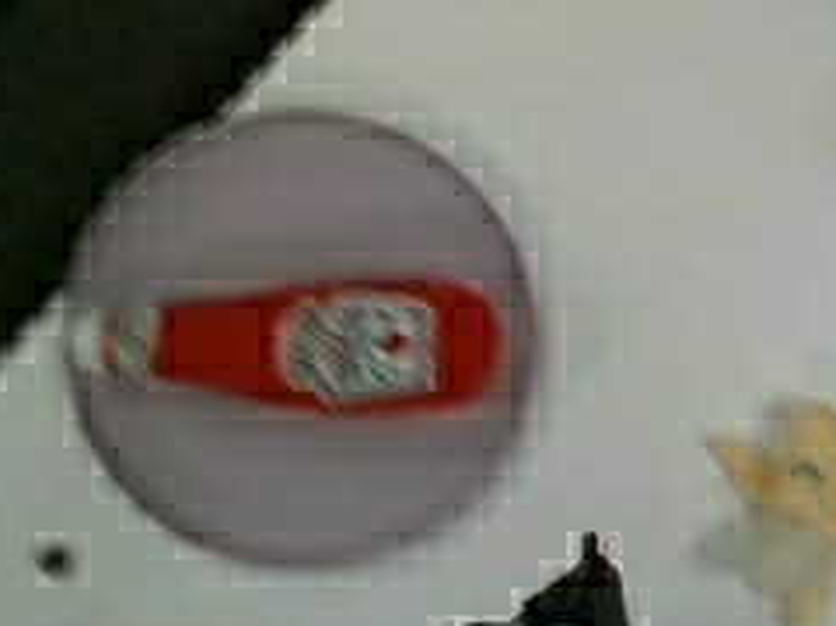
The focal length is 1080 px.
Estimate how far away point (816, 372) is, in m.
0.587
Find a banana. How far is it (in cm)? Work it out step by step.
Pixel: (802, 501)
Opposite edges: (747, 438), (831, 599)
Span in the image = √((831 − 747)² + (599 − 438)²) = 182 px
True span ≈ 10.0 cm
Distance from the camera = focal length × true span ÷ span in the image = 1080 × 10.0 ÷ 182 = 59.3 cm
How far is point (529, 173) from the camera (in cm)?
57.9
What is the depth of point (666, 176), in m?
0.582
